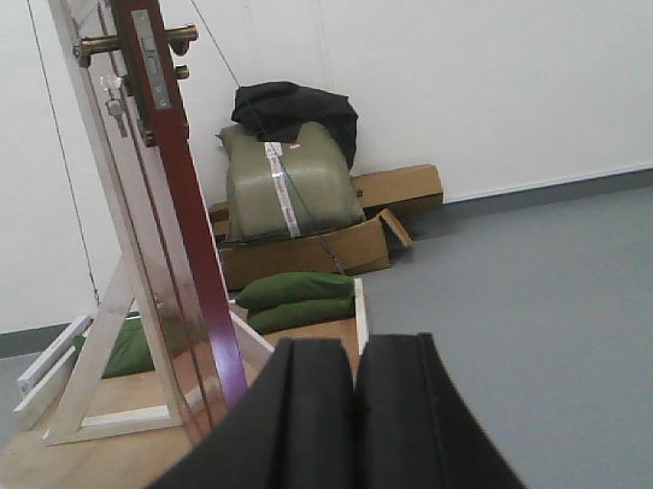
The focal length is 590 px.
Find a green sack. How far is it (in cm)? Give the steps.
Position in the image: (292, 287)
Edge pixels: (237, 296), (351, 280)
Size in pixels = sqrt((351 - 237)^2 + (296 - 280)^2) = 115 px
True size ≈ 43.5 cm
Distance = focal length * true size / size in pixels = 590 * 43.5 / 115 = 223.2 cm
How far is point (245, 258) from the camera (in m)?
2.67
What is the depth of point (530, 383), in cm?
170.8
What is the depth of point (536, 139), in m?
3.11
